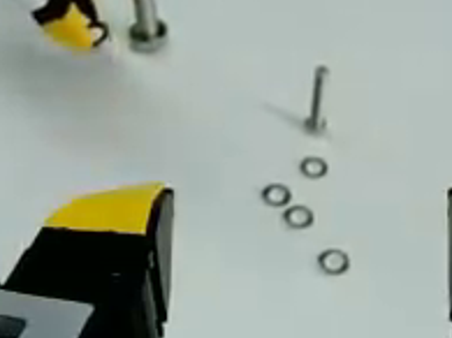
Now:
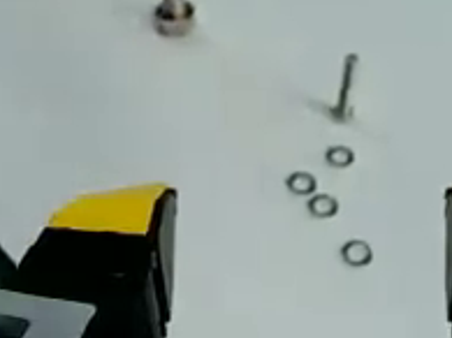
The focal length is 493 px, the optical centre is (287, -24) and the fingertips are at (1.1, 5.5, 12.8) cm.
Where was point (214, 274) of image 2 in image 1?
[193, 285]
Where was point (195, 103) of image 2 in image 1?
[170, 118]
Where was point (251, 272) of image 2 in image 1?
[231, 283]
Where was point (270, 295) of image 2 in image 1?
[251, 305]
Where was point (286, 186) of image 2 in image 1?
[261, 198]
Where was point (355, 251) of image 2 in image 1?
[332, 260]
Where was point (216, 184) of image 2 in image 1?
[195, 197]
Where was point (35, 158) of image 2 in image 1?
[15, 177]
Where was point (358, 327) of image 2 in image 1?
[339, 335]
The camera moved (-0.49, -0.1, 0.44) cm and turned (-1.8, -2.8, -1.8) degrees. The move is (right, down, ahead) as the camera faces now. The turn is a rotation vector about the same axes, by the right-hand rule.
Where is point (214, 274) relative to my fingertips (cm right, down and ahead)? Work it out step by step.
Same point in image 1: (193, 285)
Lens distortion: too large to triangulate
Depth by eye ≈ 24.4 cm
Right of the camera ≈ -4.2 cm
Down from the camera ≈ 17.2 cm
From the fingertips = (right, down, depth) − fingertips = (-4.2, 17.2, 24.4) − (1.1, 5.5, 12.8) = (-5.3, 11.7, 11.6) cm
Between the fingers? no
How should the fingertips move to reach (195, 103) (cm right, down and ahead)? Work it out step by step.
Same point in image 1: (170, 118)
Lens distortion: too large to triangulate
Depth by eye ≈ 35.8 cm
Right of the camera ≈ -6.9 cm
Down from the camera ≈ 9.6 cm
From the fingertips = (right, down, depth) − fingertips = (-6.9, 9.6, 35.8) − (1.1, 5.5, 12.8) = (-8.0, 4.1, 23.0) cm
Between the fingers? no
